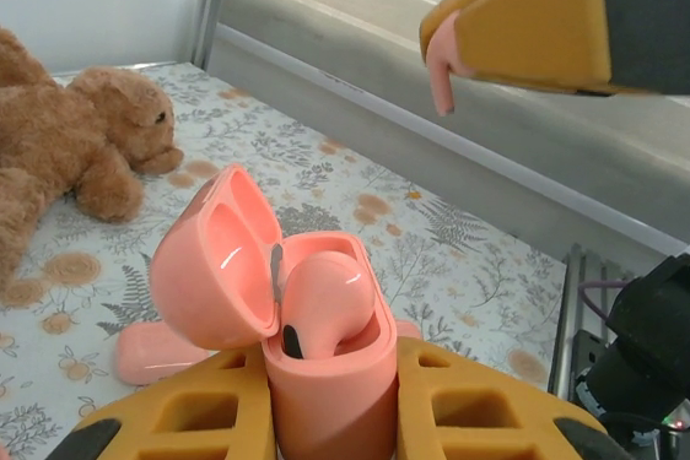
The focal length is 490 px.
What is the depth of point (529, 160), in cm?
75.5
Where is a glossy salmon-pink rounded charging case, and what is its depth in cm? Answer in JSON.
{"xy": [215, 274], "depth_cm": 6.7}
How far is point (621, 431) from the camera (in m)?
0.390
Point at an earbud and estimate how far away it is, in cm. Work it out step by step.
Position in the image: (329, 290)
Opposite edges: (282, 305), (373, 305)
Size in pixels = 373 - 282 = 91 px
Actual size ≈ 1.4 cm
Depth = focal length * actual size / size in pixels = 490 * 1.4 / 91 = 7.5 cm
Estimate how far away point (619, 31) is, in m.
0.123
